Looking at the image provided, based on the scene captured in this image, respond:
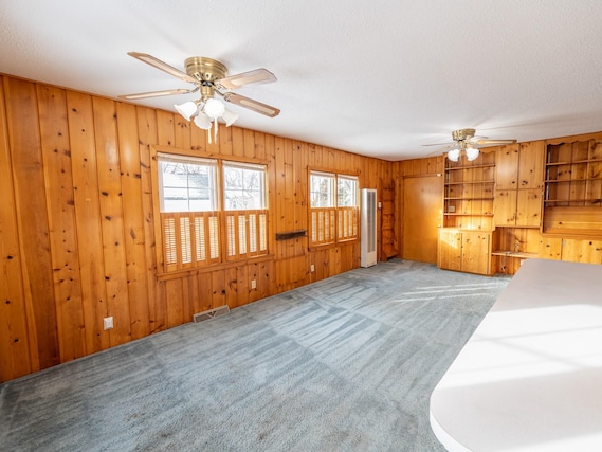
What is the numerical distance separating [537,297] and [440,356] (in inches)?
48.1

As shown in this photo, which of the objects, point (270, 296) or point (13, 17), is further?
point (270, 296)

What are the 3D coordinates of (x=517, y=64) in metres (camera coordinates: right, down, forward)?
(1.59, -1.19, 1.99)

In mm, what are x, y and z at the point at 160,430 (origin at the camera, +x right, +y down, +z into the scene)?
(-880, 1282, 1766)

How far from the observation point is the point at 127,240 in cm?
284

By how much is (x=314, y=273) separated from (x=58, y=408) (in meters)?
3.46

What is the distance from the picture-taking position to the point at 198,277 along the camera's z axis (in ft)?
11.0

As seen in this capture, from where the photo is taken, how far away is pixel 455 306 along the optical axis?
3573mm

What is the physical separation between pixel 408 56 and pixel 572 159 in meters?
4.50

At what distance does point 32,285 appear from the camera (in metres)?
2.38

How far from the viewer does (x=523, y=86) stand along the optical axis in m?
2.36

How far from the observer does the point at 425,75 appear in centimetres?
218

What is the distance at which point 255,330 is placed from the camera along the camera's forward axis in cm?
303

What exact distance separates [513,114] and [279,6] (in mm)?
3059

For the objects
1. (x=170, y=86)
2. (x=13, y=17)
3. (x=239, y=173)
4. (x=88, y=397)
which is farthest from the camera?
(x=239, y=173)

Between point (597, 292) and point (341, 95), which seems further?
point (341, 95)

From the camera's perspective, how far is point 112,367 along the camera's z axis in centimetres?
244

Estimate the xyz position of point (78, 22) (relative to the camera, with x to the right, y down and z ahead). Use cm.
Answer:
(-124, -114, 159)

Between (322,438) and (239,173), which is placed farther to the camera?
(239,173)

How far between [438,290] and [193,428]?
12.2 feet

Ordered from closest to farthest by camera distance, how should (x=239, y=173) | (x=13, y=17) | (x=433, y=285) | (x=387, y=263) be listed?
(x=13, y=17), (x=239, y=173), (x=433, y=285), (x=387, y=263)

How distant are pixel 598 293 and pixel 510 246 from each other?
4271 millimetres

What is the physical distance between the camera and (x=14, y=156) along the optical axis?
7.49 ft
